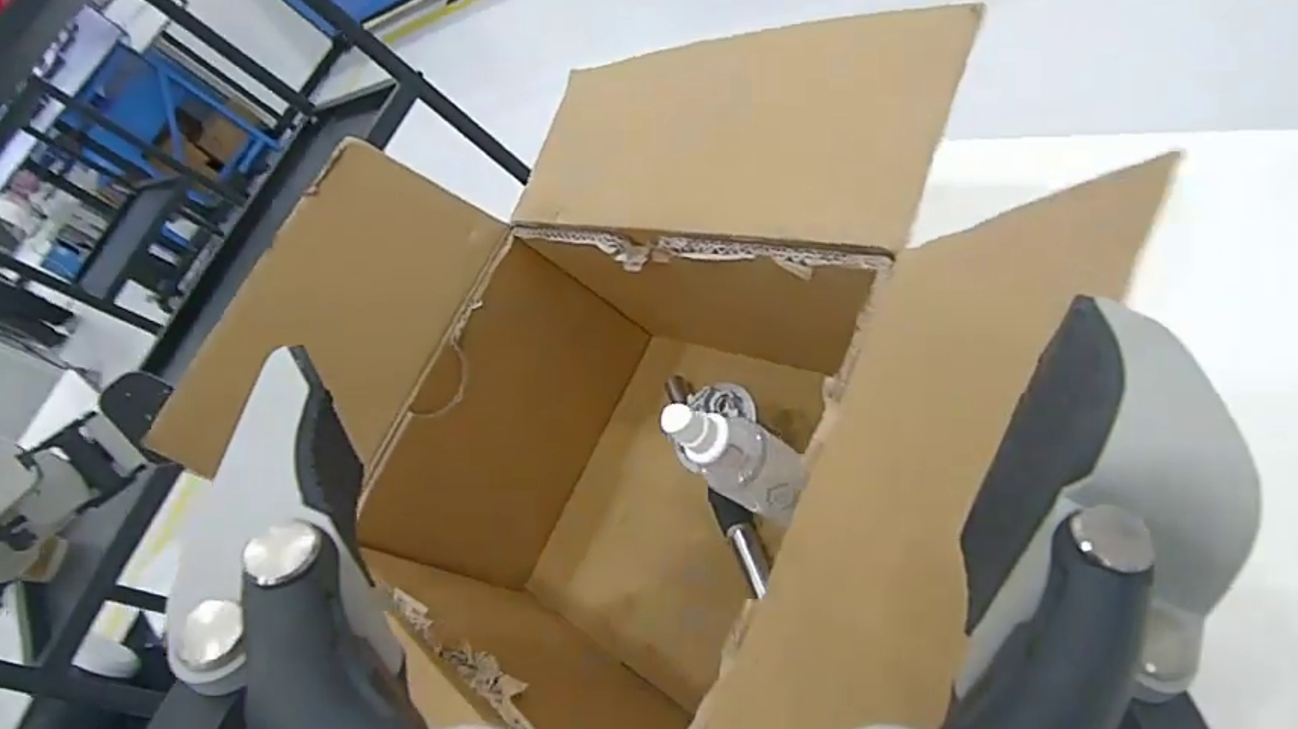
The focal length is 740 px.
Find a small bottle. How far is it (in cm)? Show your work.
Position in the image: (755, 469)
Endpoints: (712, 488), (748, 423)
Apparent size = √((748 - 712)² + (488 - 423)²) = 74 px
Real size ≈ 4.3 cm
Depth = focal length · real size / apparent size = 740 · 4.3 / 74 = 43.0 cm
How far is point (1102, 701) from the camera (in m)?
0.06
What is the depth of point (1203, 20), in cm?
117.6
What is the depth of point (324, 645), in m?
0.07
